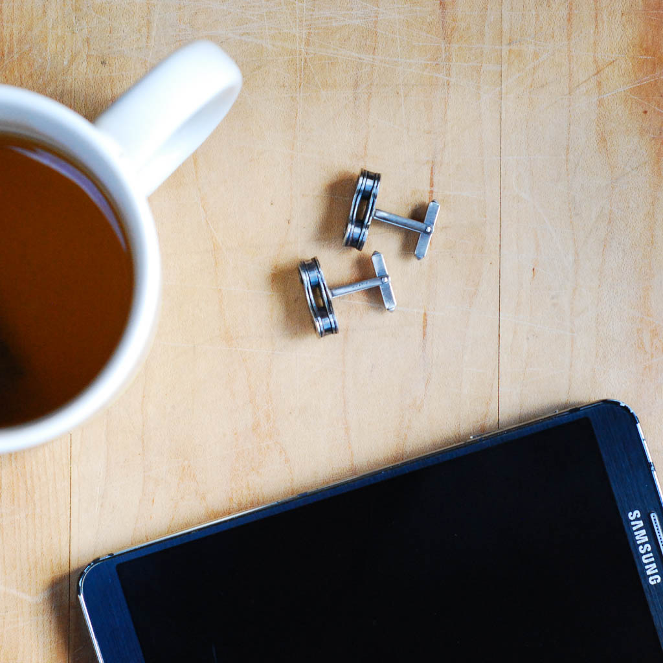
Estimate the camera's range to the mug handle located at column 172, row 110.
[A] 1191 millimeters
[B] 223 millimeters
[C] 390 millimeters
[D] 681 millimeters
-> [B] 223 millimeters
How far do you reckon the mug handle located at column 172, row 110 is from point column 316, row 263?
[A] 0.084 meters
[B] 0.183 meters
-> [A] 0.084 meters
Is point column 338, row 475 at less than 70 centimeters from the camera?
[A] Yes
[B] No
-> [A] Yes
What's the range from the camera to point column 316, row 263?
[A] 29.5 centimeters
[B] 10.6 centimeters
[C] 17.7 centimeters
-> [A] 29.5 centimeters
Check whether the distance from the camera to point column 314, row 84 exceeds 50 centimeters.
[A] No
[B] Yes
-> [A] No
